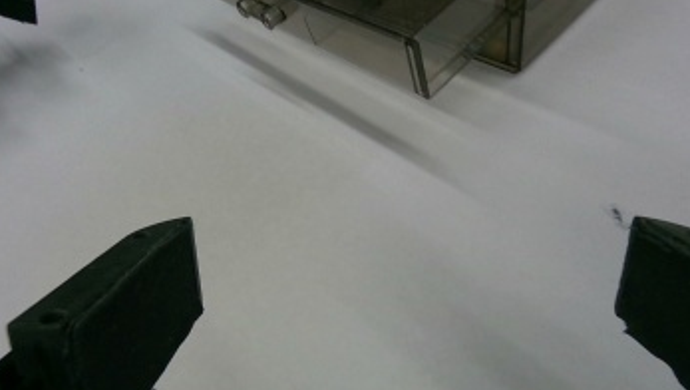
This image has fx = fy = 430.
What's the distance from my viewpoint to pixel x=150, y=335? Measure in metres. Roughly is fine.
0.07 m

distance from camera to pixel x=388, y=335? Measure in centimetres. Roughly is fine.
16 cm

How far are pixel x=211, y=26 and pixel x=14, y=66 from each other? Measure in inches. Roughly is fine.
8 in

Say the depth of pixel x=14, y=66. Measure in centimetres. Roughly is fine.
40 cm

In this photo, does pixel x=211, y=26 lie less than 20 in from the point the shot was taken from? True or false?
true

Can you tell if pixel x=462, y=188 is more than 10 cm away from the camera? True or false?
true

